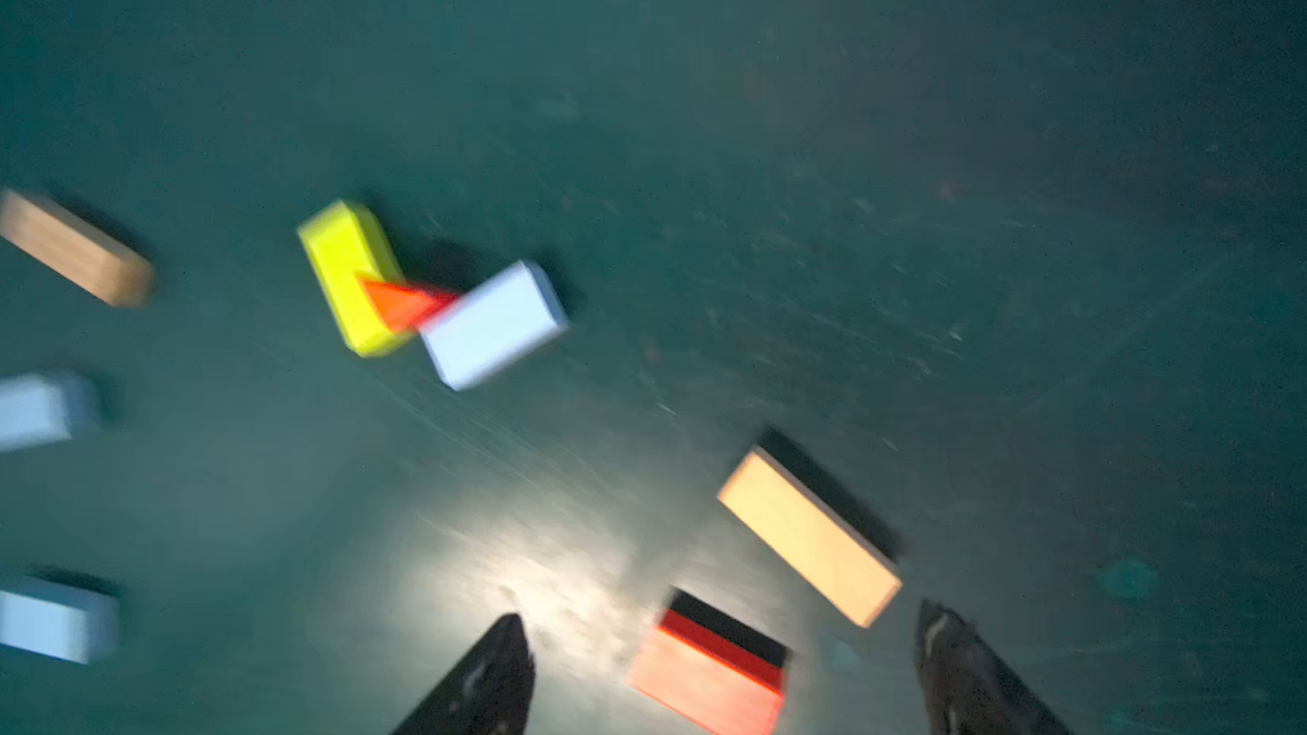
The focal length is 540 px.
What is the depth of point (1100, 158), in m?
0.215
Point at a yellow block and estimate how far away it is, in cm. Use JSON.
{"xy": [343, 236], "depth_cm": 26.2}
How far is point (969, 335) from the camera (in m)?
0.225
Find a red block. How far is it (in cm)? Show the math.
Position in the image: (691, 669)
Endpoints: (643, 646), (777, 717)
Apparent size = sqrt((777 - 643)^2 + (717 - 646)^2) = 152 px
Real size: about 6.3 cm
Distance = focal length * real size / apparent size = 540 * 6.3 / 152 = 22.4 cm
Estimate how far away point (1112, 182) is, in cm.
21.4
